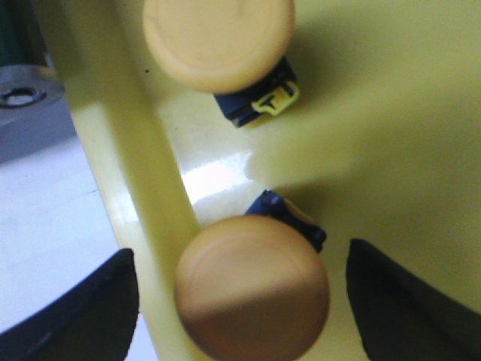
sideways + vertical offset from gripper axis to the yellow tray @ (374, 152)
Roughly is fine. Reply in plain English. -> The gripper should go 6cm right and 2cm up.
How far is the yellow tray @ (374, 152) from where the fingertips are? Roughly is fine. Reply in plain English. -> I estimate 8cm.
